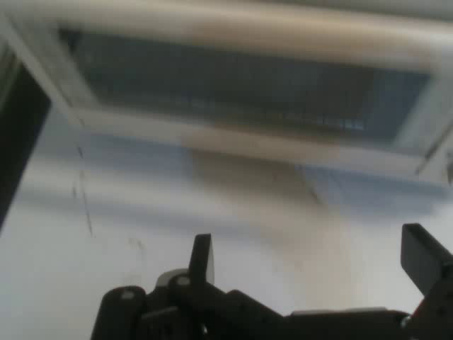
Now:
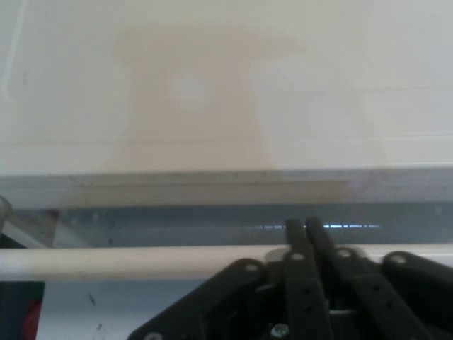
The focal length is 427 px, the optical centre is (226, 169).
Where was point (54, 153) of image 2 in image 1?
out of view
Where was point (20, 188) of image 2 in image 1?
out of view
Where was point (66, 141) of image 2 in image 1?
out of view
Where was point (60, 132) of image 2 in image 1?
out of view
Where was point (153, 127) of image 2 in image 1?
out of view
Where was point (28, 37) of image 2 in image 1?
out of view
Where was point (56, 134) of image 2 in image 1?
out of view
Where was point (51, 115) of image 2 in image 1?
out of view
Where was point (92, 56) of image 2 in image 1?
out of view
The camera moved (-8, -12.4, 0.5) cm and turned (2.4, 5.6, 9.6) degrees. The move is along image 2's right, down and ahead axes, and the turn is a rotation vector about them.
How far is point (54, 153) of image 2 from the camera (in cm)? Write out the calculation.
Same point in image 1: out of view, so can't triangulate
Estimated depth ≈ 25.7 cm
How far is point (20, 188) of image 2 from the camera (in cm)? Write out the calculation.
Same point in image 1: out of view, so can't triangulate
Estimated depth ≈ 26.5 cm
